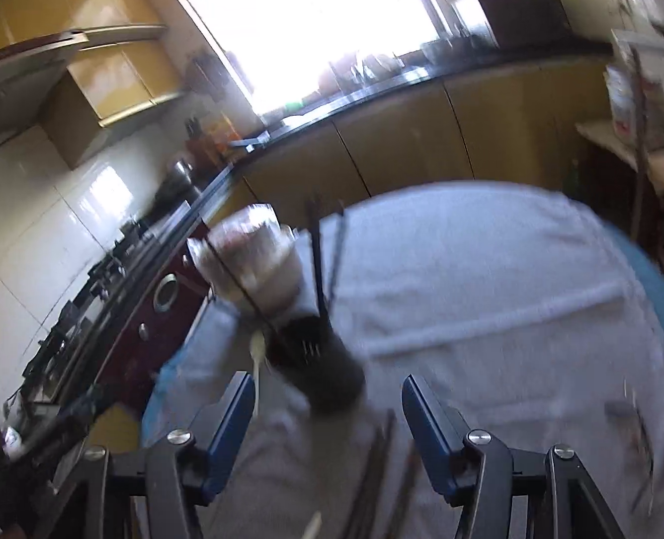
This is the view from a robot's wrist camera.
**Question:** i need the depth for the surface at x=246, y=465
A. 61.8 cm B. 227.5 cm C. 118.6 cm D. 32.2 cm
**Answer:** D.

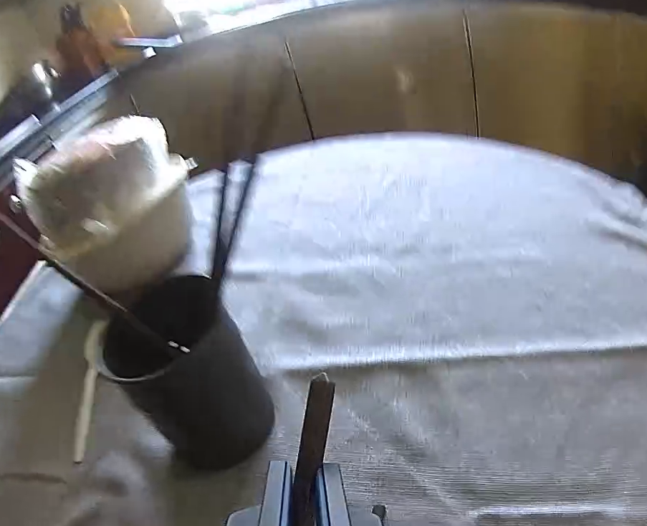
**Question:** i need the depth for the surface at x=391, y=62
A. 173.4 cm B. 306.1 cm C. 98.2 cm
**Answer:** C.

